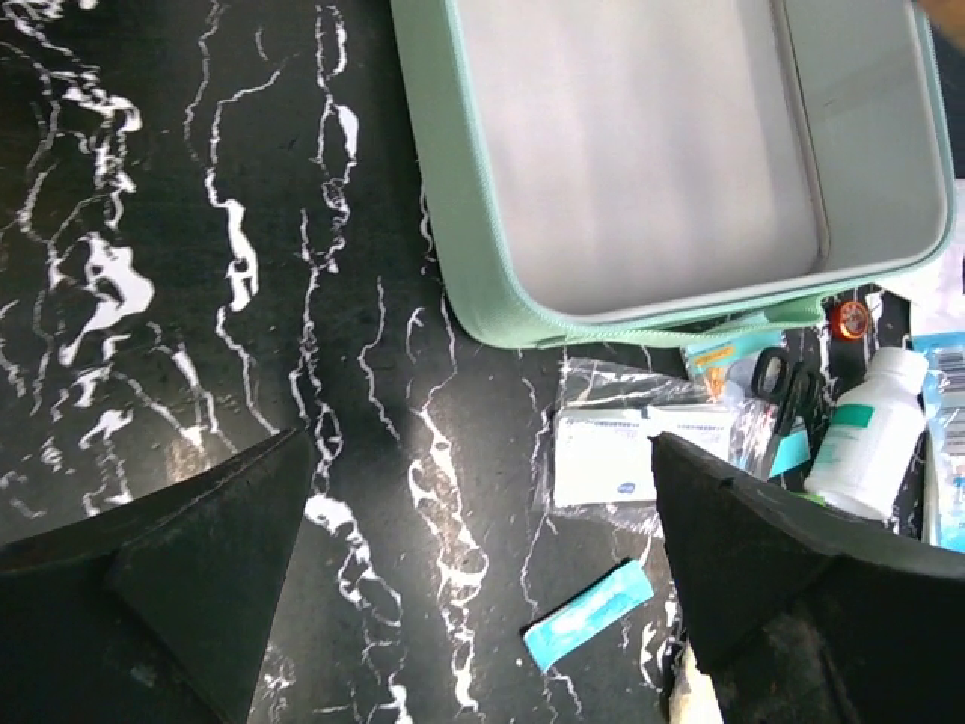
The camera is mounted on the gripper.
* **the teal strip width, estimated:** 24 millimetres.
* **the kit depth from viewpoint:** 254 millimetres.
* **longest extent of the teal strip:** 76 millimetres.
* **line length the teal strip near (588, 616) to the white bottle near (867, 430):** 188 millimetres.
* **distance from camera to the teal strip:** 315 millimetres.
